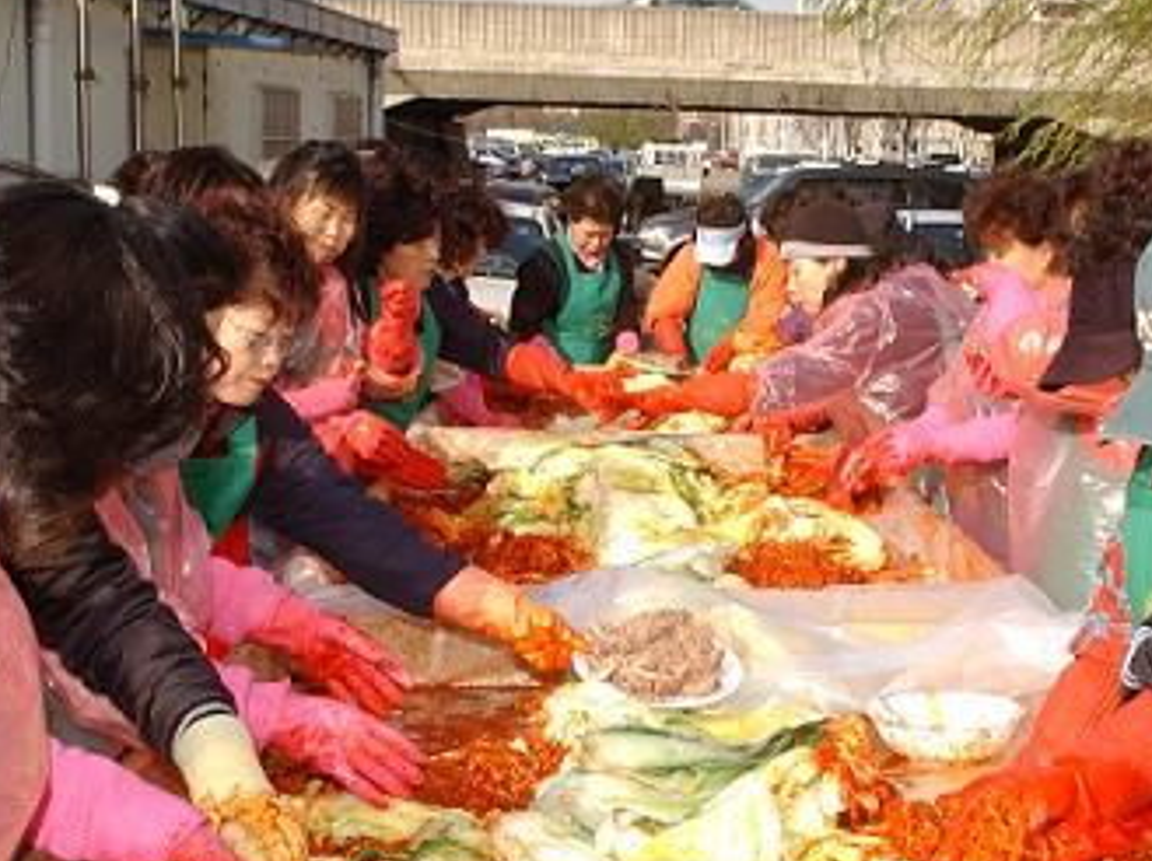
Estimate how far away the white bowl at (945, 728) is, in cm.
432.0
